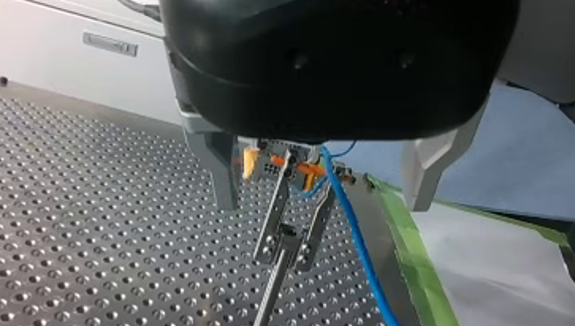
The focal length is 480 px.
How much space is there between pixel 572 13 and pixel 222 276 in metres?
1.032

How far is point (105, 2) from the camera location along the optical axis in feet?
3.478

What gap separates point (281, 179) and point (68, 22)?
1001mm

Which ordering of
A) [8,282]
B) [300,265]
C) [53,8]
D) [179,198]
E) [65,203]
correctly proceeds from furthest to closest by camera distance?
1. [53,8]
2. [179,198]
3. [65,203]
4. [8,282]
5. [300,265]

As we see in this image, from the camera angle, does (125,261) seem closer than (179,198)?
Yes

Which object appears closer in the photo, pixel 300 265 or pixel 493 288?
pixel 300 265

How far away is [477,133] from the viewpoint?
958 millimetres

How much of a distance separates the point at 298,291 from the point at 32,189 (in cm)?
26.1

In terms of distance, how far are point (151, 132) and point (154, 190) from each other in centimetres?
16.7

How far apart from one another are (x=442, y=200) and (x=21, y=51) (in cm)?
94.1

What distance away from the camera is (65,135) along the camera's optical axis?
1.859 ft

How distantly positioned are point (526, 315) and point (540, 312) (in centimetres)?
3.1

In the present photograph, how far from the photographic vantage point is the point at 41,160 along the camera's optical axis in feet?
1.626

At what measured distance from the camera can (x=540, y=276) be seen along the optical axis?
24.78 inches

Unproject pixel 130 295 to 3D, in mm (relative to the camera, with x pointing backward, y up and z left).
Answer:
(-354, -98, 116)

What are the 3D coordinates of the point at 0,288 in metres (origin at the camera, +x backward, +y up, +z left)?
(-0.324, -0.085, 0.193)

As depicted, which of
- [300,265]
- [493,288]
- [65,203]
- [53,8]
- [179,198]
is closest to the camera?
[300,265]

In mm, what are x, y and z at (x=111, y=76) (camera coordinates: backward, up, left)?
(-1113, 198, 403)

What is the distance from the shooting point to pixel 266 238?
0.249 meters

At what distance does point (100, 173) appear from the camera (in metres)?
0.508

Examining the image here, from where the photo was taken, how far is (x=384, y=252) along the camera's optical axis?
0.531m

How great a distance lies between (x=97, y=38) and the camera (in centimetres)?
107.9

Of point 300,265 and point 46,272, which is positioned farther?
point 46,272
